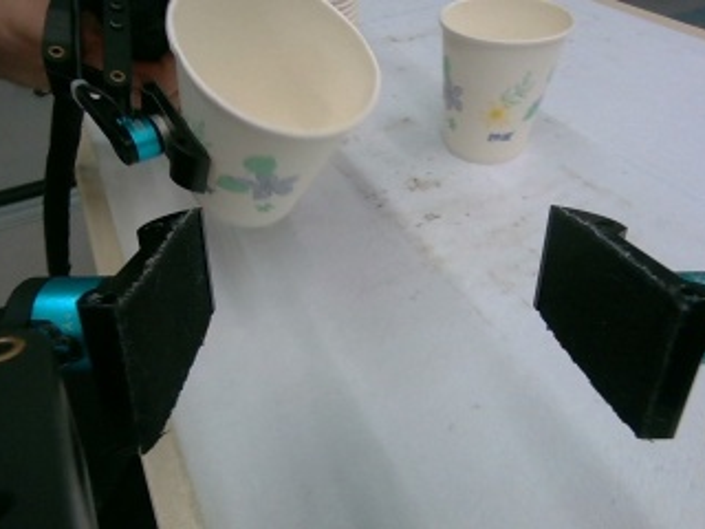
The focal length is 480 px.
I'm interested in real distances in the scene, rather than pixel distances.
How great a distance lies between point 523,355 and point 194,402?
14.2cm

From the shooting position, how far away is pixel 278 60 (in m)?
0.199

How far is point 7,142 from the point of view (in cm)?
155.9

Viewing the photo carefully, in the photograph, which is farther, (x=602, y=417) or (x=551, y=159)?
(x=551, y=159)

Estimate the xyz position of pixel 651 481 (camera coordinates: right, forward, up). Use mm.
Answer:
(106, 173, -77)

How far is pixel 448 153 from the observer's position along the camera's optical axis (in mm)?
318

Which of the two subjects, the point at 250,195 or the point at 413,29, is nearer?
the point at 250,195

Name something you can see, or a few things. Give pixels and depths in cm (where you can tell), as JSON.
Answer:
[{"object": "held cup", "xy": [267, 122]}, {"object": "single upright cup", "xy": [503, 78], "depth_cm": 26.3}]

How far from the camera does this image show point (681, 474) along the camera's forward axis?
0.174 metres

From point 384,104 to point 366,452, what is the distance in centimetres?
26.7

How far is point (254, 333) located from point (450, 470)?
10.3cm

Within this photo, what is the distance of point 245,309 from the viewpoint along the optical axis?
0.232 m

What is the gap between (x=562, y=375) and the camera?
0.203m

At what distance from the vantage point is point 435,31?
1.511 ft

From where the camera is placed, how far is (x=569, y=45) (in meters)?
0.430

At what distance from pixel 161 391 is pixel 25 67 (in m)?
0.247

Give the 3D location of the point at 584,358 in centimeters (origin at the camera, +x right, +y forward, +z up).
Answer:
(4.7, 9.8, -1.9)

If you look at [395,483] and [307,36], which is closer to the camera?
[395,483]
